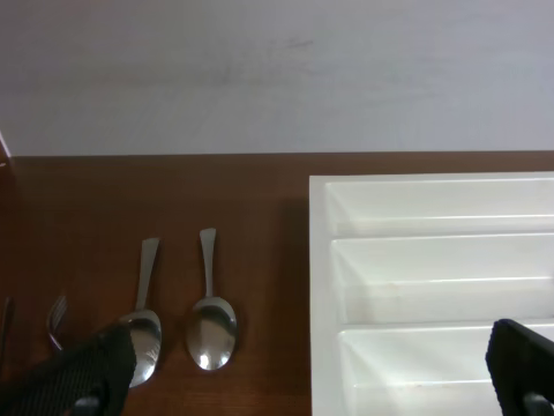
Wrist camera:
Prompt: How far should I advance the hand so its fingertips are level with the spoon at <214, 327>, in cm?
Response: about 15 cm

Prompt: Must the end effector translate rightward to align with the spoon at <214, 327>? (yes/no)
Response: no

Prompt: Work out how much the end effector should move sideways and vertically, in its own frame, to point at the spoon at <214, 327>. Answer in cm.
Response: left 8 cm and down 14 cm

